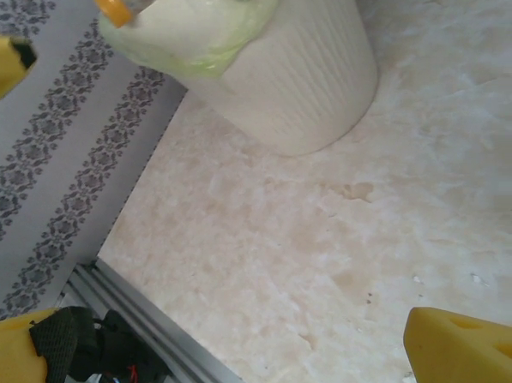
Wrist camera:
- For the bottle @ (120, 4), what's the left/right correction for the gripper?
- 10.0cm left
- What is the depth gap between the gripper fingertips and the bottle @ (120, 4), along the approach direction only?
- 26.2cm
